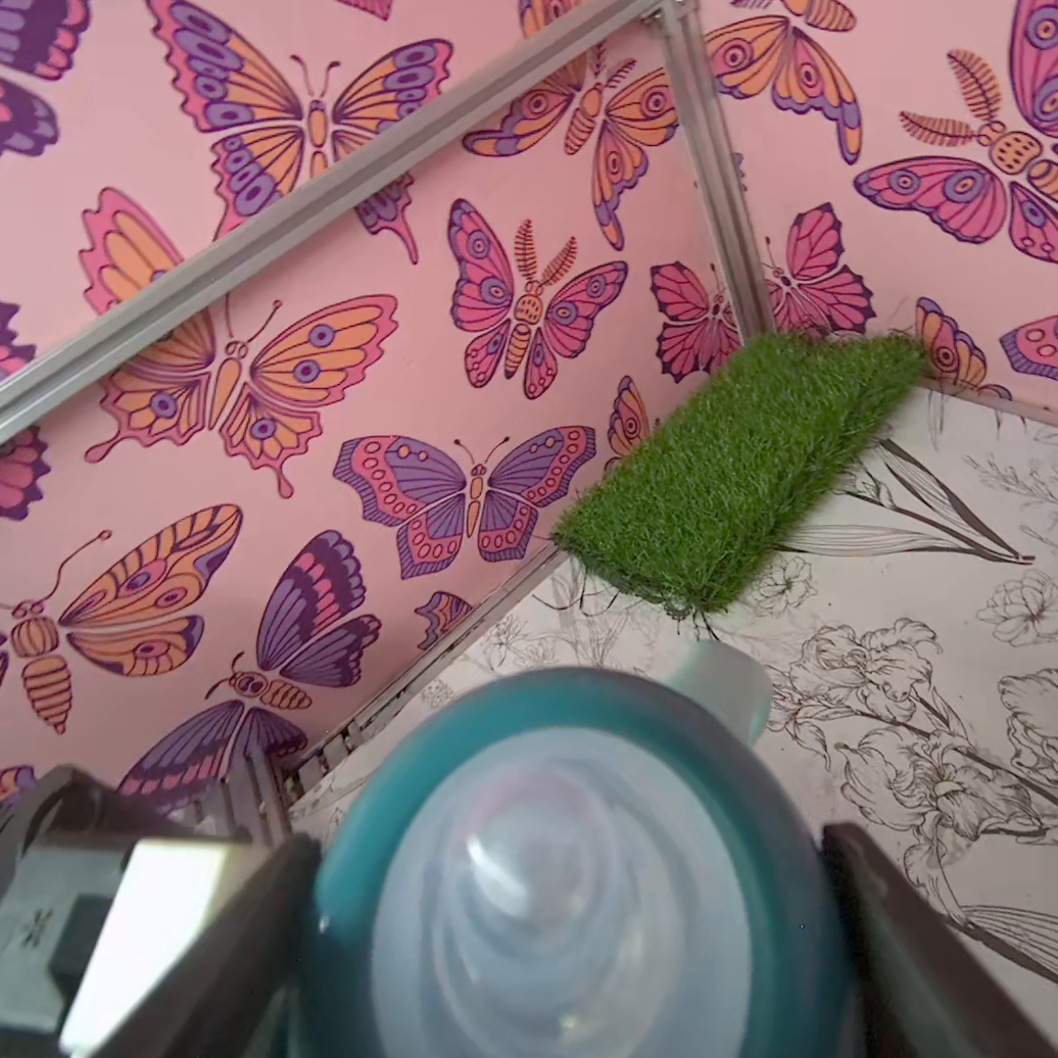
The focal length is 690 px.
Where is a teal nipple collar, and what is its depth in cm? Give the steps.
Position in the image: (354, 834)
Edge pixels: (316, 885), (830, 885)
Size in the image = 830 - 316 = 514 px
Actual size: about 6.1 cm
Distance = focal length * actual size / size in the image = 690 * 6.1 / 514 = 8.2 cm
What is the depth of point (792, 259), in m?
0.768
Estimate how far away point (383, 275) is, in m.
0.619
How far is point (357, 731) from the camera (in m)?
0.705
